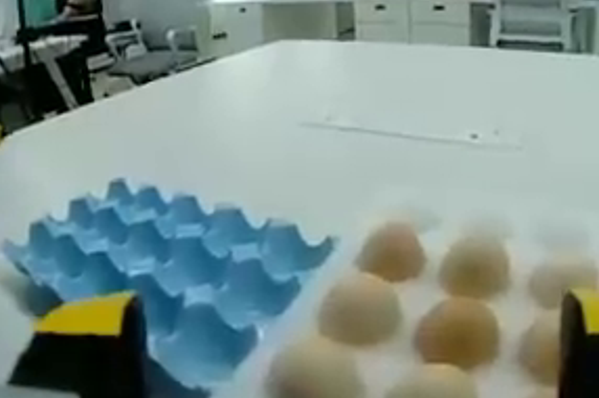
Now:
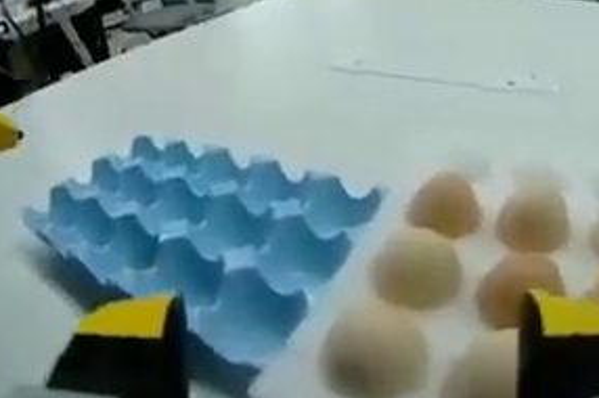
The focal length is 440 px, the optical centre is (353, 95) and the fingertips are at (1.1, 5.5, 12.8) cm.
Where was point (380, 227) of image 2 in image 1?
[329, 271]
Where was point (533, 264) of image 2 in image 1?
[470, 307]
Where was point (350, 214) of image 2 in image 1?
[304, 260]
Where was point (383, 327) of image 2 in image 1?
[324, 361]
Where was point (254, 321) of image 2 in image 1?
[208, 351]
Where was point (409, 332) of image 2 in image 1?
[348, 365]
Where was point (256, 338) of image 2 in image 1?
[209, 366]
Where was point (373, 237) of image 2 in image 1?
[322, 281]
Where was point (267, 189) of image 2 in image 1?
[229, 234]
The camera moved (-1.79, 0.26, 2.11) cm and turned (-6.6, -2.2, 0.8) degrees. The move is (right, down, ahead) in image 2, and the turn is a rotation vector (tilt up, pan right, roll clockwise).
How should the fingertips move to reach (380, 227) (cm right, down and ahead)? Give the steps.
Match in image 1: (329, 271)
Lens distortion: too large to triangulate
Depth by eye ~ 23.7 cm
Right of the camera ~ 1.5 cm
Down from the camera ~ 7.3 cm
From the fingertips = (right, down, depth) - fingertips = (1.5, 7.3, 23.7) - (1.1, 5.5, 12.8) = (0.4, 1.8, 10.9) cm
Is that point where the fingertips would close? no
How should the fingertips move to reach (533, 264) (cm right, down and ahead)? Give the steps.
Match in image 1: (470, 307)
Lens distortion: too large to triangulate
Depth by eye ~ 17.6 cm
Right of the camera ~ 8.1 cm
Down from the camera ~ 7.6 cm
From the fingertips = (right, down, depth) - fingertips = (8.1, 7.6, 17.6) - (1.1, 5.5, 12.8) = (7.0, 2.1, 4.8) cm
Is that point where the fingertips would close? no
